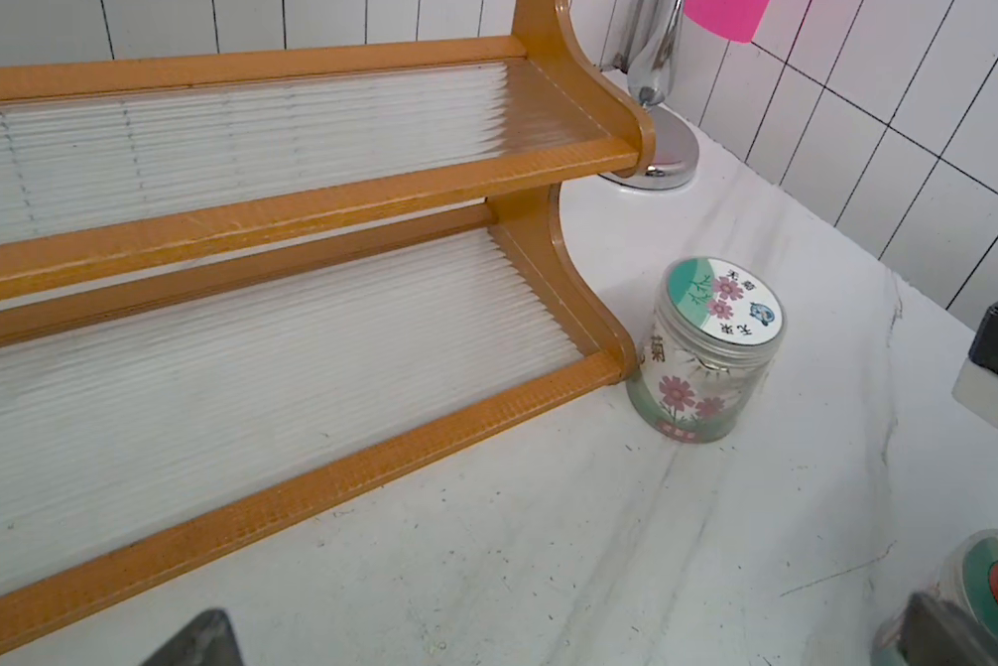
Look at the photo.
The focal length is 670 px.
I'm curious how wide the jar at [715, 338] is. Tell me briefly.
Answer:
To grasp the jar at [715, 338], the gripper must open about 70 mm.
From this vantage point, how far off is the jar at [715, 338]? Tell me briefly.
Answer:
Measured from the camera, the jar at [715, 338] is 392 mm away.
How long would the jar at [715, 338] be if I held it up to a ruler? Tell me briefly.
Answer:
The maximum extent of the jar at [715, 338] is roughly 111 mm.
